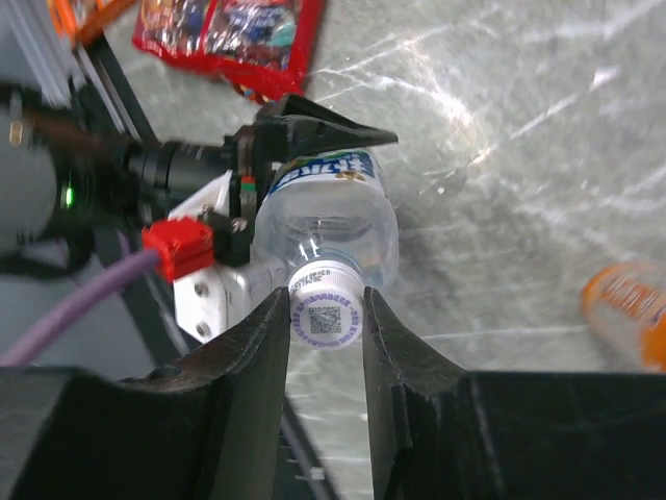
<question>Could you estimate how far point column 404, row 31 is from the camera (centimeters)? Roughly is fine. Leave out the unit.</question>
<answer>39</answer>
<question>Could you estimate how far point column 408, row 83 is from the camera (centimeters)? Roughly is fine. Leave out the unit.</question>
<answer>40</answer>
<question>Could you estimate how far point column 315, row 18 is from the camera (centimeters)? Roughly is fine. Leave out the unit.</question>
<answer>41</answer>
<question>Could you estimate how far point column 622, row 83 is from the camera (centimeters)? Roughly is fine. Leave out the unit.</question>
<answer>34</answer>
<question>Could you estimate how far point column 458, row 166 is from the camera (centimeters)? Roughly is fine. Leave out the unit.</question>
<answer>39</answer>
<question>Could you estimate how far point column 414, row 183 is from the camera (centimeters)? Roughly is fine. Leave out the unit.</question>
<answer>40</answer>
